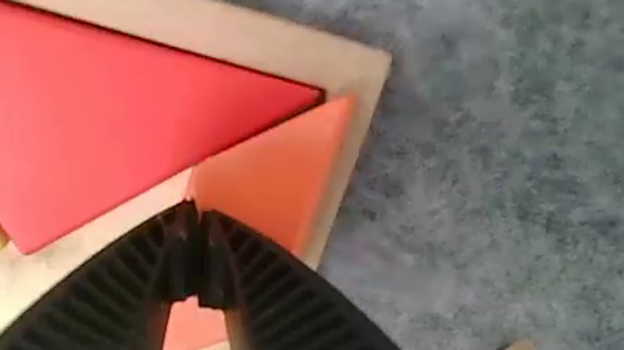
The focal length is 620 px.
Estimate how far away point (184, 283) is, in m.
0.114
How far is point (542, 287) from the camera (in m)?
0.139
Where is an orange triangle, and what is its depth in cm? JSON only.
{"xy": [267, 181], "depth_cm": 12.3}
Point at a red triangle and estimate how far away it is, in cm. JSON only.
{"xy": [62, 115], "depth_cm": 12.1}
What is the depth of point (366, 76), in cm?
11.9
